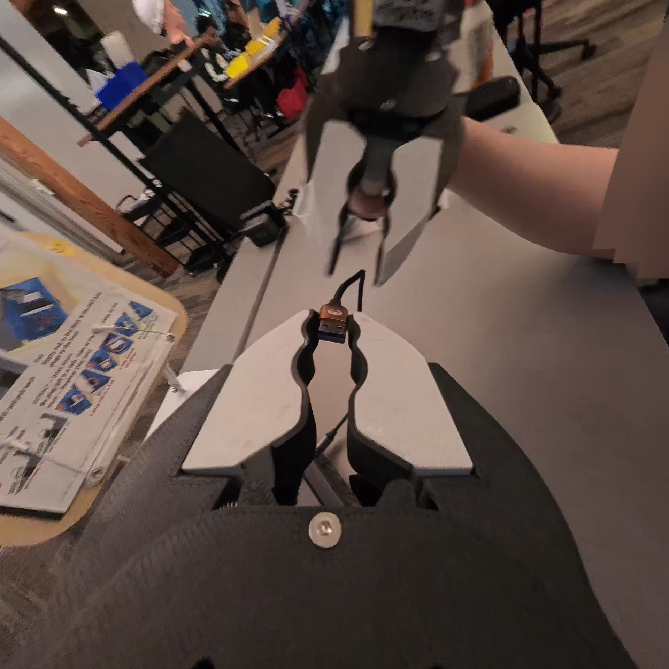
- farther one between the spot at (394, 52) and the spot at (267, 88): the spot at (267, 88)
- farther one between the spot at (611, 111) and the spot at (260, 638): the spot at (611, 111)
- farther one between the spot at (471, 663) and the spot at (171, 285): the spot at (171, 285)
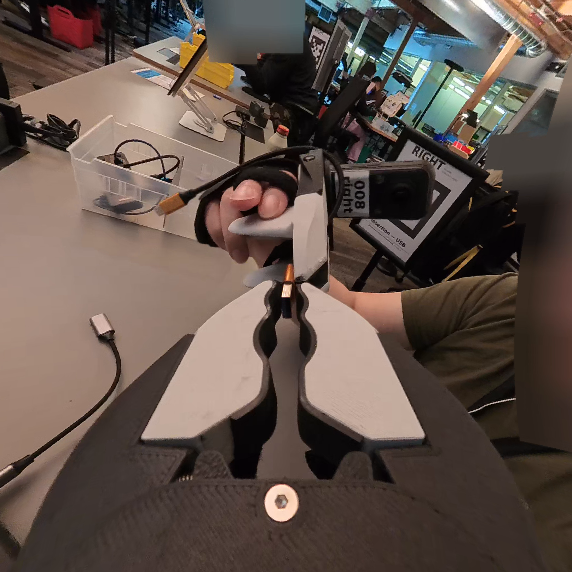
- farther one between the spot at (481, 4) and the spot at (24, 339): the spot at (481, 4)
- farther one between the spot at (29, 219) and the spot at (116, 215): the spot at (116, 215)
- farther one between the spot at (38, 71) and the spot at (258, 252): the spot at (38, 71)
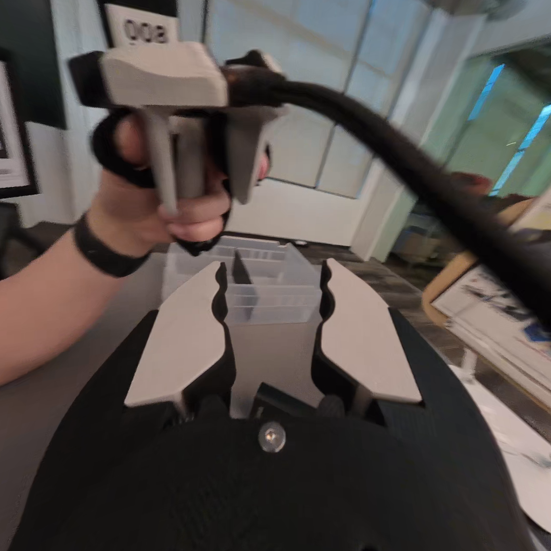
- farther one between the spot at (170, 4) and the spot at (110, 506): the spot at (170, 4)
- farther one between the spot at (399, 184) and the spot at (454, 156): the spot at (454, 156)
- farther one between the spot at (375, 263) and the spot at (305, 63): the spot at (375, 263)
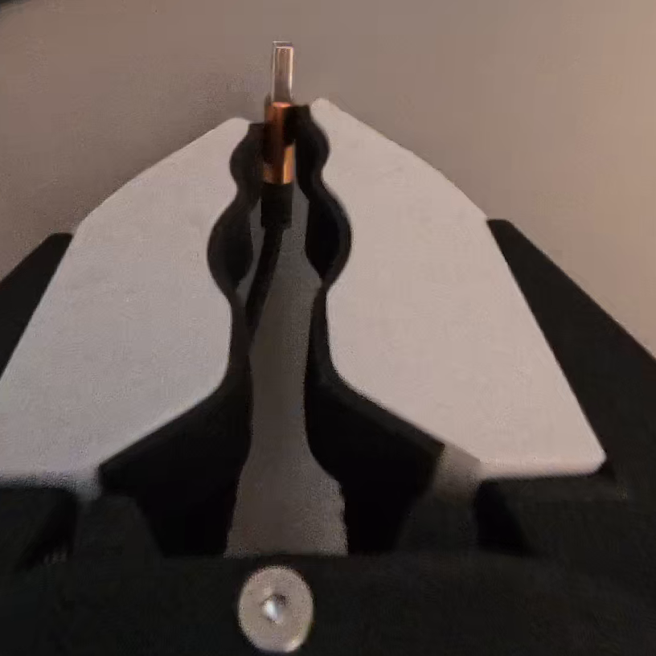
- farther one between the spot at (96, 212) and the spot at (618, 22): the spot at (618, 22)
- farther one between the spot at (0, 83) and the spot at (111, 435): the spot at (0, 83)
